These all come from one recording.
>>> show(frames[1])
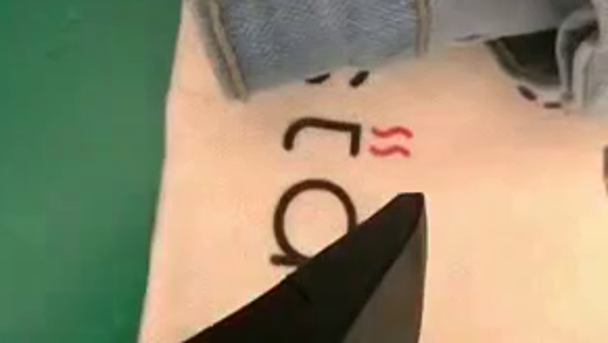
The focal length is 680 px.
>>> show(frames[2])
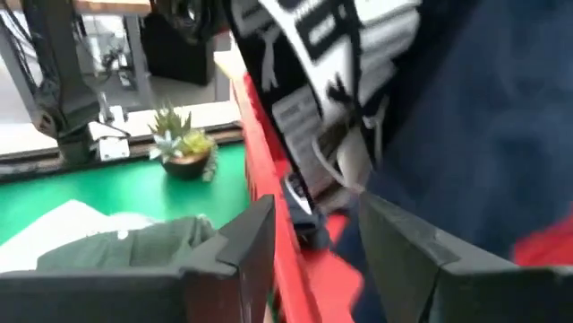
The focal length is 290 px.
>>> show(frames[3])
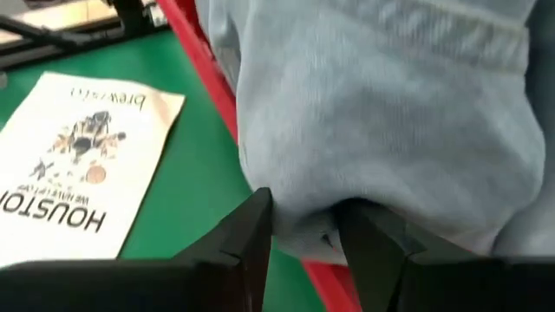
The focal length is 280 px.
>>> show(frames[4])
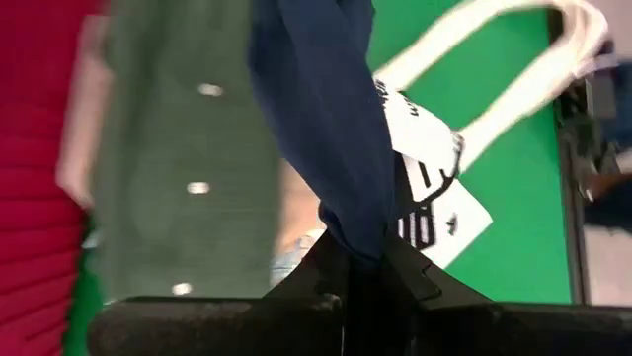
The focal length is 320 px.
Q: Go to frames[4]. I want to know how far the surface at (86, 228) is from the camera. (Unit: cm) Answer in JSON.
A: {"answer_cm": 41.7}
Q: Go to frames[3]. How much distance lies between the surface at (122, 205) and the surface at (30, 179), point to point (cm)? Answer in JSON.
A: {"answer_cm": 16.8}
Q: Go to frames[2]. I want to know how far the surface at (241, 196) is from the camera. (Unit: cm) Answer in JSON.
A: {"answer_cm": 55.9}
